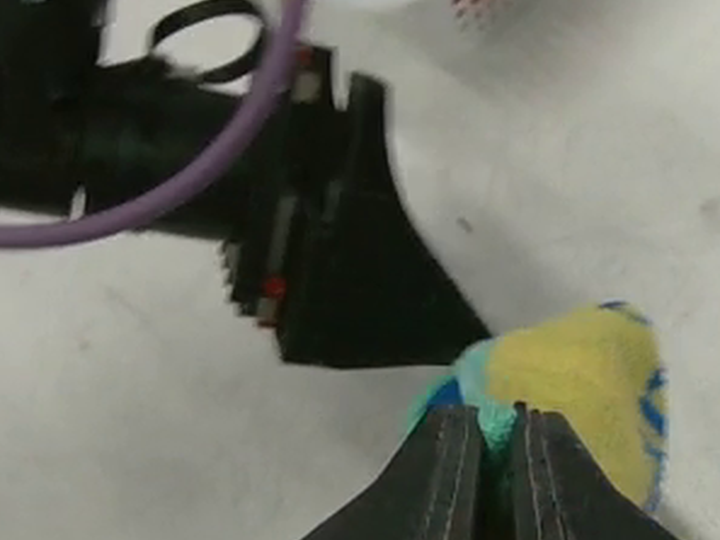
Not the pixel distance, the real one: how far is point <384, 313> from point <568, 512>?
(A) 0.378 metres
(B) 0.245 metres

B

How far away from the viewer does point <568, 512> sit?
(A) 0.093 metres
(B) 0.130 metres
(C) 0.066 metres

A

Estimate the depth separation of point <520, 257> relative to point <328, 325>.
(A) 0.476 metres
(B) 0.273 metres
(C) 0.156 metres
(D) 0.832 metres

C

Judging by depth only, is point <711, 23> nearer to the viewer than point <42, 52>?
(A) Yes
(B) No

B

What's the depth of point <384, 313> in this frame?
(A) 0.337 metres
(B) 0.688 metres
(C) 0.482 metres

A

